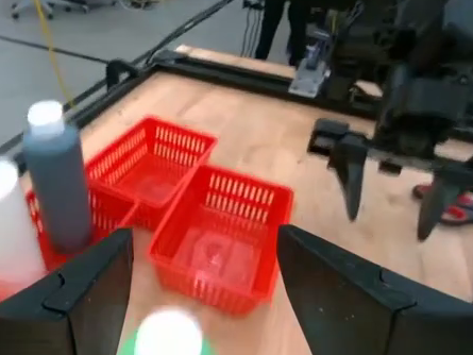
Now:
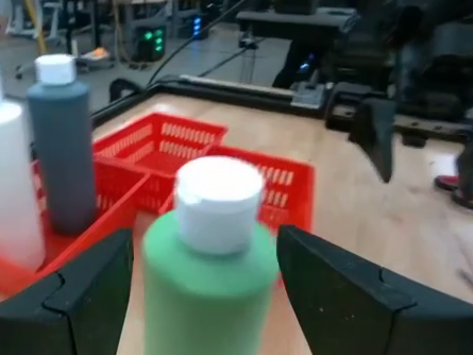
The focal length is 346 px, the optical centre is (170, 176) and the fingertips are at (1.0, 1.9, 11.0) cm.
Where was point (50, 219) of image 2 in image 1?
[48, 240]
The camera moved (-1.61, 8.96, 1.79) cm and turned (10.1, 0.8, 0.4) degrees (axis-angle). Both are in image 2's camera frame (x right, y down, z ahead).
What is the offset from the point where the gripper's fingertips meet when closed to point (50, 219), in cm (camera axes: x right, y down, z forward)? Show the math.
Same point in image 1: (48, 240)
Lens distortion: small
Without the rotation = (48, 240) rotated by (-10.1, -0.8, -0.4) degrees = (37, 307)
Shift in y = 307 - 219 = 88 px
Pixels from centre = 307 - 176 = 131 px
Depth = (focal length * move down - pixels from centre * move ahead) / shift = (346 * 8.96 - 131 * 1.79) / 88 = (3100.16 - 234.49) / 88 = 2865.67 / 88 = 32.6 cm
Right of the camera = (x - centre x) * depth / focal length = (50 - 170) * 32.6 / 346 = -11.3 cm
Down from the camera = (y - centre y) * depth / focal length = (219 - 176) * 32.6 / 346 = 4.1 cm
Offset = (right, down, depth) - fingertips = (-11.3, 4.1, 32.6) - (1.0, 1.9, 11.0) = (-12.3, 2.2, 21.6) cm
Between the fingers? no
